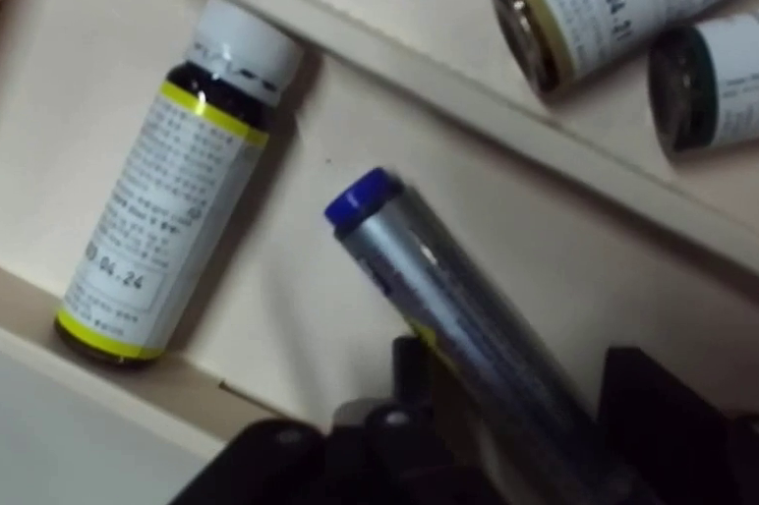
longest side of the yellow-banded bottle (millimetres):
74
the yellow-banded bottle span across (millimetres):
23
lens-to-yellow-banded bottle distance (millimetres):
143
